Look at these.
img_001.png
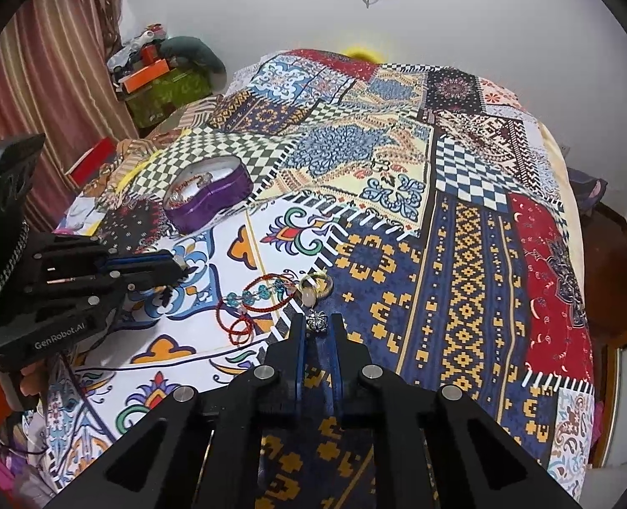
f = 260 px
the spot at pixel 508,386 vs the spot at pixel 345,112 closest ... the spot at pixel 508,386
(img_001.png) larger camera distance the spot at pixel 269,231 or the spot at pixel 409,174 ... the spot at pixel 409,174
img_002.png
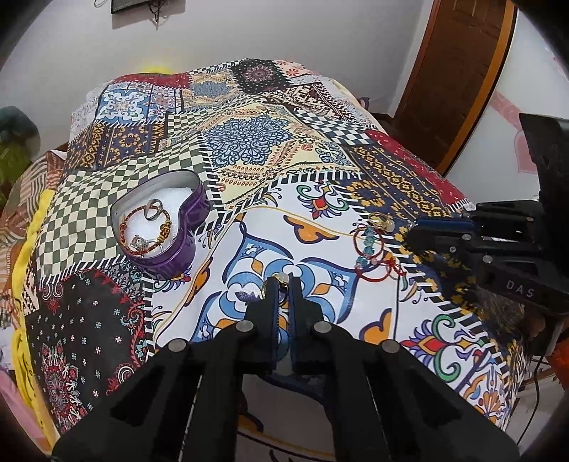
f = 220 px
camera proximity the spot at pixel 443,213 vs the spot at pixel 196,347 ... the spot at pixel 196,347
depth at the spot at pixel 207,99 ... 463 mm
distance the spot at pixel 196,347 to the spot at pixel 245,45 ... 1442 mm
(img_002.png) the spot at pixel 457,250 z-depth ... 112 mm
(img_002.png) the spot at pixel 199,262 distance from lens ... 167 mm
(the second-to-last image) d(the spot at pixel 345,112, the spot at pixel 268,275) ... 402 mm
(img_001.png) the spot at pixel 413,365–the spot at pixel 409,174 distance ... 173 mm
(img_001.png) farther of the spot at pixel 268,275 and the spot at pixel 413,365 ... the spot at pixel 268,275
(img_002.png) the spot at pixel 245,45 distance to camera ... 938 mm
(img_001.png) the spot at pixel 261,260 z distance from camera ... 169 mm
